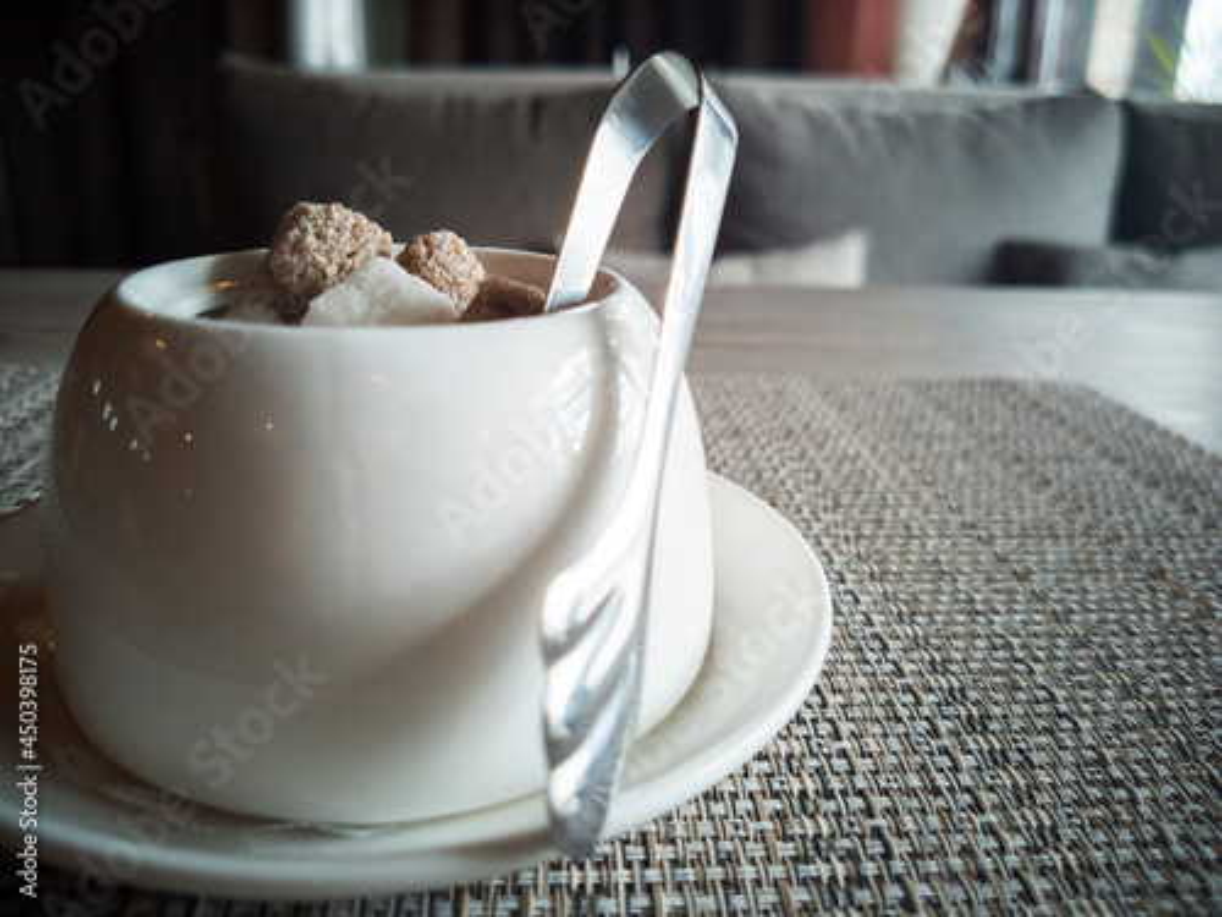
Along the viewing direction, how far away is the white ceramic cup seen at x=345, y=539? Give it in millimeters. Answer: 185
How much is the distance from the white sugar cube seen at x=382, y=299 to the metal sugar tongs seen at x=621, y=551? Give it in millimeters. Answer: 57
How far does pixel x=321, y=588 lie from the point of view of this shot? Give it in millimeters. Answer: 184
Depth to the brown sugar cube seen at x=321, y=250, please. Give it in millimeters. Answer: 226
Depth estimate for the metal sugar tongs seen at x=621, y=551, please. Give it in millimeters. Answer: 188
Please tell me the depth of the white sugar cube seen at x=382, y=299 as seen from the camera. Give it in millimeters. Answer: 209
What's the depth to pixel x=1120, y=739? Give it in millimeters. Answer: 235
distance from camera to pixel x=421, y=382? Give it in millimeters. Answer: 187
